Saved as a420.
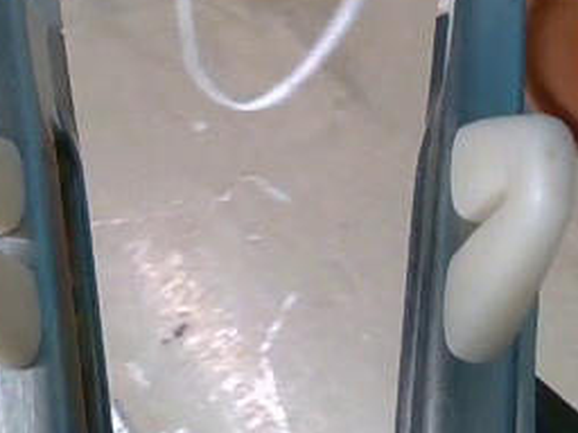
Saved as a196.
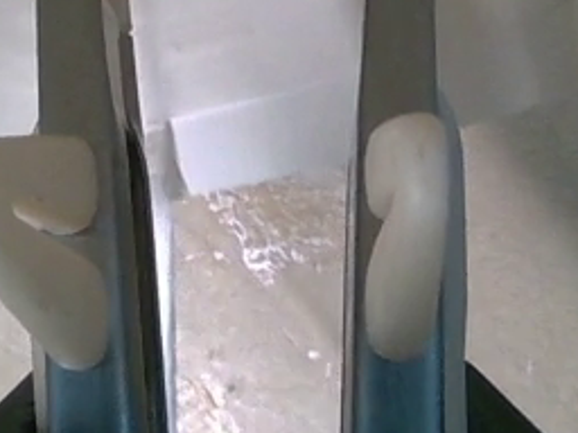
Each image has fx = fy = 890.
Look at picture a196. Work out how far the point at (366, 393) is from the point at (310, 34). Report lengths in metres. 0.130 m
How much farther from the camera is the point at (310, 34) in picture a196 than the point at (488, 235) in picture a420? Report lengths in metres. 0.126 m
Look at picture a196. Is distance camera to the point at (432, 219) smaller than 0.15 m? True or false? True
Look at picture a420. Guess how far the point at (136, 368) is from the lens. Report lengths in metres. 0.334 m
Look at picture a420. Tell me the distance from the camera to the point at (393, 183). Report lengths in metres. 0.308 m
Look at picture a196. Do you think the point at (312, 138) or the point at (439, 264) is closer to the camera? The point at (439, 264)
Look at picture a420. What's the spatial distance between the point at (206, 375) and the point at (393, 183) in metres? 0.096 m
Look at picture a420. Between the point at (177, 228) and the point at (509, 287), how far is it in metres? 0.269 m
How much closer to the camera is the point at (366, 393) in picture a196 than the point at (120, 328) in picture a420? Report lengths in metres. 0.256 m
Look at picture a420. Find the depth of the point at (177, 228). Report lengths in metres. 0.336 m
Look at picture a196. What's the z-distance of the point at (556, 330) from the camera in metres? 0.205 m
